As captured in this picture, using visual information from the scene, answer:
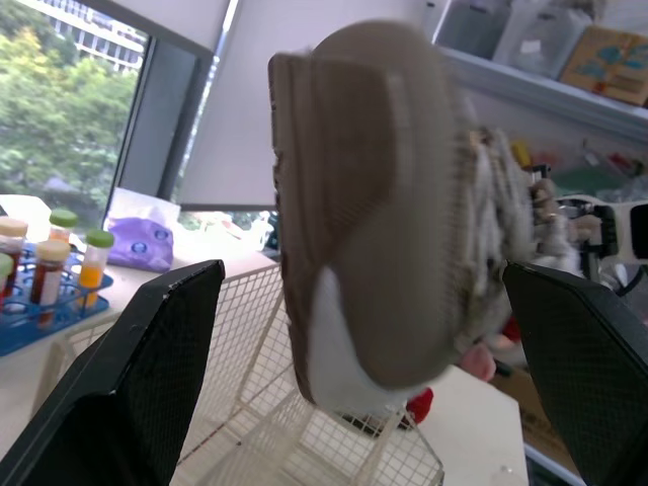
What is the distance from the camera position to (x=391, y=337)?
9.5 cm

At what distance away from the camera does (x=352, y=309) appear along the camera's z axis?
0.311ft

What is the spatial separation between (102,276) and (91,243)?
0.159 feet

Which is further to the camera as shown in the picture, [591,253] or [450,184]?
[591,253]

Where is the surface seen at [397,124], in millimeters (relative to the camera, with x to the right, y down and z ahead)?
(15, -27, 88)

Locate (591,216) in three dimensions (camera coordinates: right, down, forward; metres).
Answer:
(0.189, -0.020, 0.285)

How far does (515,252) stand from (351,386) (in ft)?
0.211

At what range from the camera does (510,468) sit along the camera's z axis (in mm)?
594

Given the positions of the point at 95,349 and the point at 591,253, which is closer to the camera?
the point at 95,349

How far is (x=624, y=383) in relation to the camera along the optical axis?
0.061 m

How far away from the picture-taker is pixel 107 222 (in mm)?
657

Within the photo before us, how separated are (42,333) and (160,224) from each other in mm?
265

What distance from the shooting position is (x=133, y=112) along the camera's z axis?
983 millimetres

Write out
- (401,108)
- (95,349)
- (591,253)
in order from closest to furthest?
(95,349) → (401,108) → (591,253)

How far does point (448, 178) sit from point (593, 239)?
0.828 feet

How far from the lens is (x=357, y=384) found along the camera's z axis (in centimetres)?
10.0

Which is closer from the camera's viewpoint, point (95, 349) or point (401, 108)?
point (95, 349)

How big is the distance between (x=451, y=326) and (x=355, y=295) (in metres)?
0.024

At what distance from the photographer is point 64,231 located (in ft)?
1.624

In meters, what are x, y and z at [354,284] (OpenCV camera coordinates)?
(0.006, 0.009, 0.094)

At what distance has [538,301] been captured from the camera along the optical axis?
0.283 feet

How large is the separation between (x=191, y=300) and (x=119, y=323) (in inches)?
0.67

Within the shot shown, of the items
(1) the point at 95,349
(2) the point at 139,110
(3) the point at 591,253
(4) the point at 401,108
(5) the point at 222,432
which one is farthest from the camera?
(2) the point at 139,110
